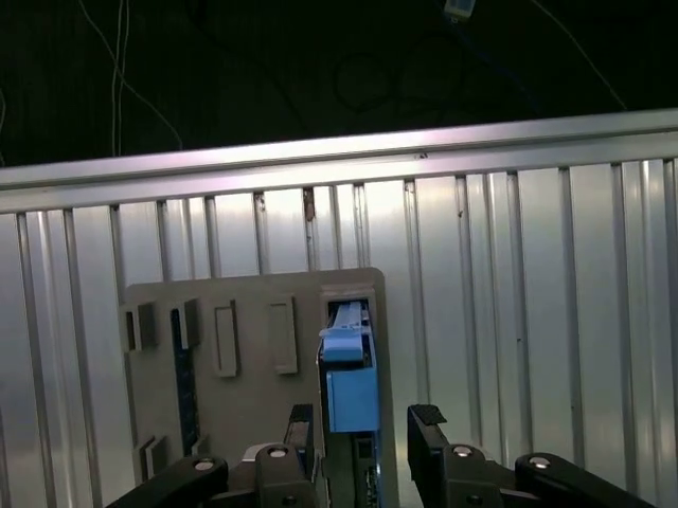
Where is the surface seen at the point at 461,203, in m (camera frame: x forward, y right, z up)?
(0.332, 0.099, 0.044)

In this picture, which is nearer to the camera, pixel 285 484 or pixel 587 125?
pixel 285 484

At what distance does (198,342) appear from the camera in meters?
0.329

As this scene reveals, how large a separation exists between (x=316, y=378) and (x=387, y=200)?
0.151 metres

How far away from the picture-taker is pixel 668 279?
0.324 metres

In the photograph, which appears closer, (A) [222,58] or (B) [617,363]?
(B) [617,363]

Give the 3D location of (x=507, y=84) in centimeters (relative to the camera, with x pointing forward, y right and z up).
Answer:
(97.8, 40.2, 41.0)

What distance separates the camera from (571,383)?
33.1cm

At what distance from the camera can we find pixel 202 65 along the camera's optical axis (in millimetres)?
1027

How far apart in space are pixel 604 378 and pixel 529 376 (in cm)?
5.9

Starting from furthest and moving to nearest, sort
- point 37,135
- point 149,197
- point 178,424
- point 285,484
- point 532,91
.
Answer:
point 37,135 → point 532,91 → point 149,197 → point 178,424 → point 285,484

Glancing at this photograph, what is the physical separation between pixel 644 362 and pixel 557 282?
9.3 cm

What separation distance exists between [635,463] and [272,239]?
1.110 feet

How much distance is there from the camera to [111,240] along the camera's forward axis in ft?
1.123

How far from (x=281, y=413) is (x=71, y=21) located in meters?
1.202

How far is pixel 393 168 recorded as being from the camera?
0.329 m

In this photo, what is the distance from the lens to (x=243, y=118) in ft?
3.338

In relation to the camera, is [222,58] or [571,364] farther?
[222,58]

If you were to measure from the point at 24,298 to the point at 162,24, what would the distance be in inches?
36.99

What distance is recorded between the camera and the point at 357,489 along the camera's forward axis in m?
0.181

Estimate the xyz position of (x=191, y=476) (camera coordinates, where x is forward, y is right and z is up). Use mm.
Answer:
(99, -34, -52)

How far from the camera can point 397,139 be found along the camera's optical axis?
32.6 cm

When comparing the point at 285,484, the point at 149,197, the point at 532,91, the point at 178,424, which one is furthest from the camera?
the point at 532,91
